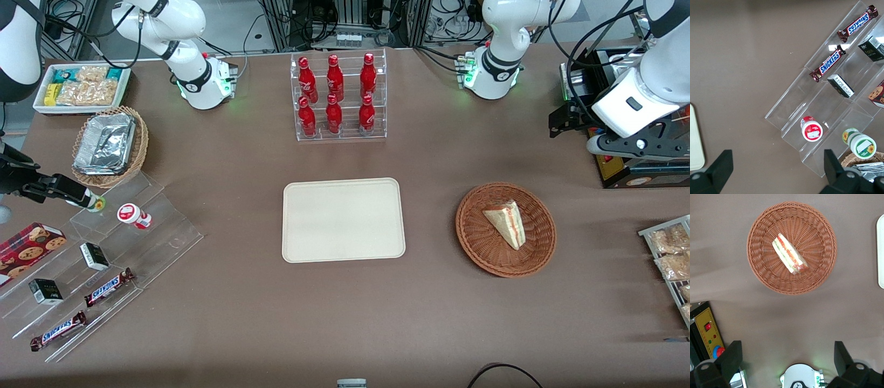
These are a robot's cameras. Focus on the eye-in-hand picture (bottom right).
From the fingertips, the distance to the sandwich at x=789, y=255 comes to 343 millimetres.
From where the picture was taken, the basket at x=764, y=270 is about 554 millimetres away.
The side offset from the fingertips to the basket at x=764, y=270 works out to 116 millimetres to the left.
